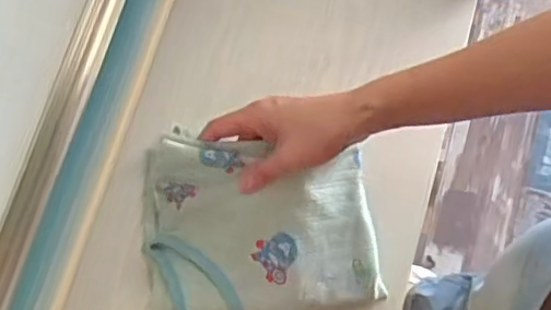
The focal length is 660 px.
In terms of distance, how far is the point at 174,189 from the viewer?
54.5 cm

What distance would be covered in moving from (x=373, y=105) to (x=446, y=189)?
914 millimetres

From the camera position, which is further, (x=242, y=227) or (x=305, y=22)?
(x=305, y=22)

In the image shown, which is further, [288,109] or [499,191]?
[499,191]

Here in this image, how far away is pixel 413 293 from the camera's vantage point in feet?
4.023

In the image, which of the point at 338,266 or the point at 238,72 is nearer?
the point at 338,266

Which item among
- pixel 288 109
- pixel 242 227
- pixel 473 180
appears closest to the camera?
pixel 288 109

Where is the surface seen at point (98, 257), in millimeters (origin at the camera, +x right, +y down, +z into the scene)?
(-163, 94, 602)

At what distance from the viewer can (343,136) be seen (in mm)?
488

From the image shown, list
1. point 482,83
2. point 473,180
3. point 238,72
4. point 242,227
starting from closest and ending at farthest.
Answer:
1. point 482,83
2. point 242,227
3. point 238,72
4. point 473,180

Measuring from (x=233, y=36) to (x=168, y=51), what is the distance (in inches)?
2.60

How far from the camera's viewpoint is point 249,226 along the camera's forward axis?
562 millimetres

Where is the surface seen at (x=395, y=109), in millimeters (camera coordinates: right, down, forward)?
(85, -32, 472)

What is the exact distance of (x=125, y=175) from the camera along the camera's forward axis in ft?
2.004

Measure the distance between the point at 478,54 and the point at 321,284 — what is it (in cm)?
23.7

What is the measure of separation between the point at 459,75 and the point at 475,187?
3.079 ft

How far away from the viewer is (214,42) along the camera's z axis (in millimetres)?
655

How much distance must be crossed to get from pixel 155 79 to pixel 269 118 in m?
0.182

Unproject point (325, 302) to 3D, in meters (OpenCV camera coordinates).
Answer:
(0.043, 0.128, 0.568)

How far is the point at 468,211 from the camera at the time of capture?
4.384 ft

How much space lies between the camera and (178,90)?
63.8 centimetres

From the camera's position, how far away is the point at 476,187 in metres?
1.340

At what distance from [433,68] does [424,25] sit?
0.693 ft
